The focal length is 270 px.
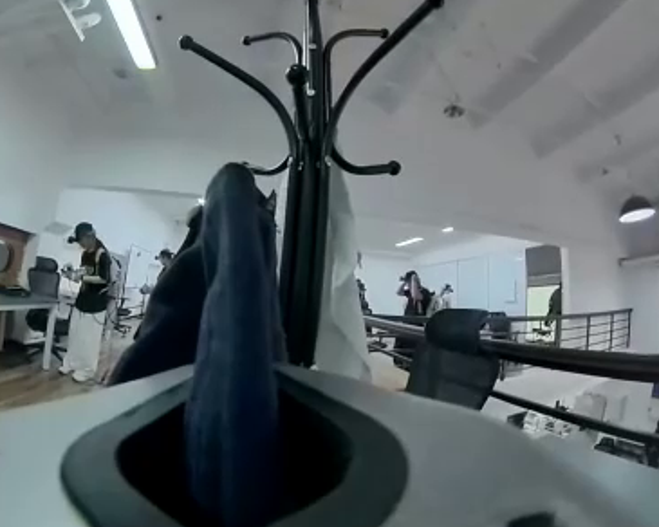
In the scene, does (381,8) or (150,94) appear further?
(150,94)

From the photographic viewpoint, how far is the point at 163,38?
1745mm

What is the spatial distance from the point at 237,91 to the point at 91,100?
6.282ft

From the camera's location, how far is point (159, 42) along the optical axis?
1768 millimetres

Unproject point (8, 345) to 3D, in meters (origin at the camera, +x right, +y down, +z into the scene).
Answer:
(-3.547, 1.166, 1.697)

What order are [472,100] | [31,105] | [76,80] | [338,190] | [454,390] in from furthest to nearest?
[472,100] > [76,80] > [31,105] > [454,390] > [338,190]

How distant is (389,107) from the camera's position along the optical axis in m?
3.350

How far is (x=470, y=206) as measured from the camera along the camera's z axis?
149.39 inches

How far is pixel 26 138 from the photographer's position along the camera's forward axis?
1455 millimetres

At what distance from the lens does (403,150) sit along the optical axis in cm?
354.2

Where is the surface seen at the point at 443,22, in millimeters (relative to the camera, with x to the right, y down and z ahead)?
(1264, -2173, 2081)

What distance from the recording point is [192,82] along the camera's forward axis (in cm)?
243.1

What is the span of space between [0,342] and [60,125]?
2735 mm

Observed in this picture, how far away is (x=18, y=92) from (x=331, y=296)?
3.470 metres

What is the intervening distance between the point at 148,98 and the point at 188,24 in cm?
122.2

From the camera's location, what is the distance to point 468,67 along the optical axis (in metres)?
2.640

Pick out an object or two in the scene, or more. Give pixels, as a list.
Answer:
- dark blue garment (233, 318)
